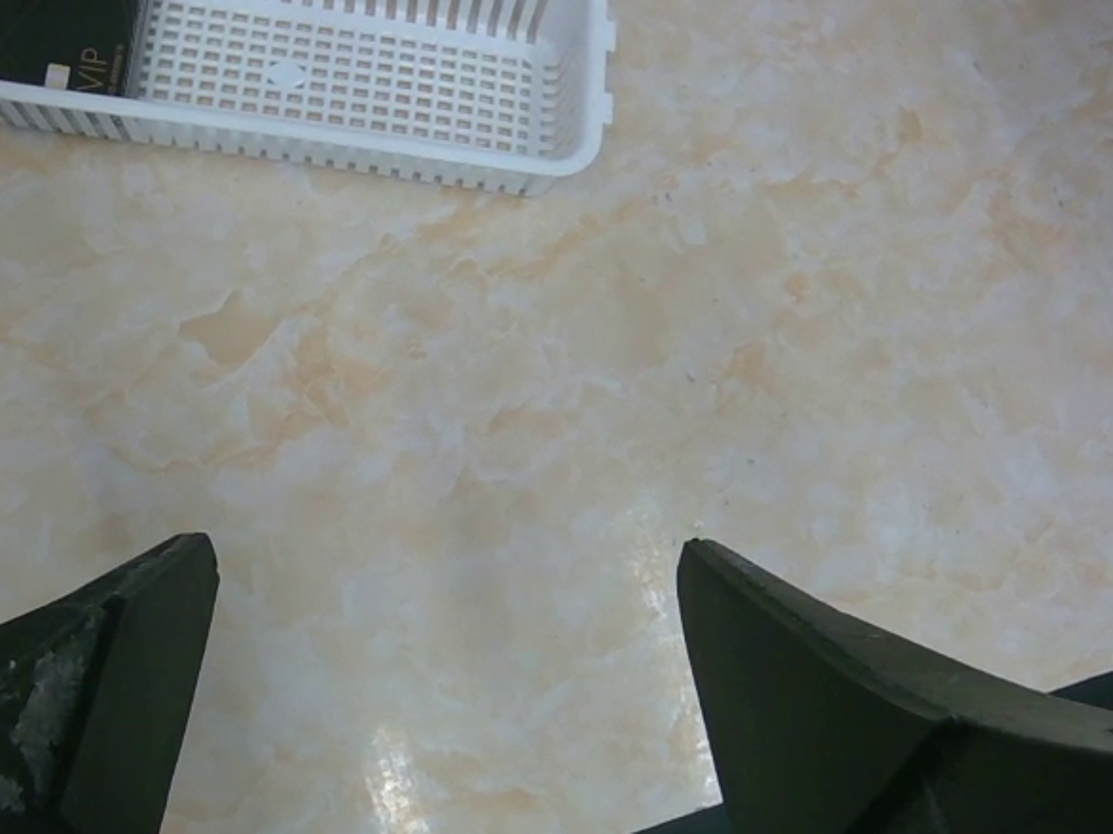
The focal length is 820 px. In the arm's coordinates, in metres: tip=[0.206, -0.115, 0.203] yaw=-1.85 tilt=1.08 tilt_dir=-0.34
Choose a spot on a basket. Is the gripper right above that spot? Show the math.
Basket: at (418, 90)
Where the gripper would land: (382, 600)
Gap right in the image ≈ 0.011 m
Gap up in the image ≈ 0.229 m
Image right, in the arm's axes = (cos(yaw), sin(yaw)) = (cos(-1.85), sin(-1.85)) = (-0.276, -0.961)
Image up, in the arm's axes = (-sin(yaw), cos(yaw)) = (0.961, -0.276)
Move = gap right × image right + gap up × image up = 0.011 × (-0.276, -0.961) + 0.229 × (0.961, -0.276) = (0.217, -0.074) m
Target = tip + move = (0.206, -0.115) + (0.217, -0.074) = (0.423, -0.189) m
Distance to move = √(0.217² + (-0.074)²) = 0.229 m
Lined up (within 0.02 m)? 0.229 ≥ 0.02, so no
